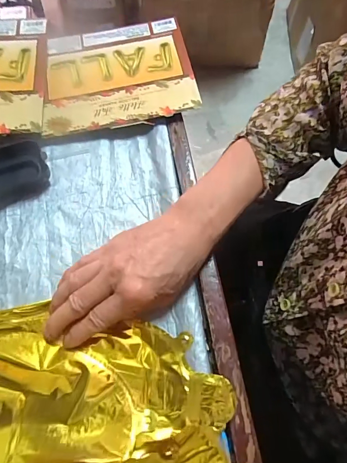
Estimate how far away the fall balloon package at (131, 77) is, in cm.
42.4
